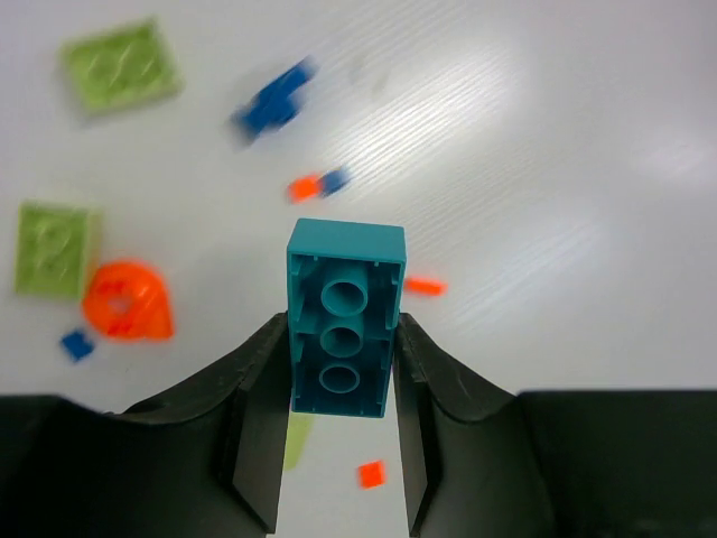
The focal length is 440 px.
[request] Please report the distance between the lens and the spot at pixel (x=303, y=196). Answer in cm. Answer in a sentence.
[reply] Seen from the camera, the spot at pixel (x=303, y=196) lies at a depth of 26.3 centimeters.
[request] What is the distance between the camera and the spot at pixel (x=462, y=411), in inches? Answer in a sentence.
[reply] The spot at pixel (x=462, y=411) sits 2.7 inches from the camera.
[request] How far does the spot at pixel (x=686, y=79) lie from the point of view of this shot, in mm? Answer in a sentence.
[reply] Seen from the camera, the spot at pixel (x=686, y=79) lies at a depth of 312 millimeters.
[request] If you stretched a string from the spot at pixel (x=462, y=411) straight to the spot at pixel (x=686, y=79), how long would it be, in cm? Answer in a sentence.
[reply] The straight-line distance between the spot at pixel (x=462, y=411) and the spot at pixel (x=686, y=79) is 36.4 centimeters.
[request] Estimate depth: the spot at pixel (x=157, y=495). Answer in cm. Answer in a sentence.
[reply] Along the camera's viewing axis, the spot at pixel (x=157, y=495) is 5.5 centimeters out.
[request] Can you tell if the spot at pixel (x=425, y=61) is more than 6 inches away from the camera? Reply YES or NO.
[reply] YES
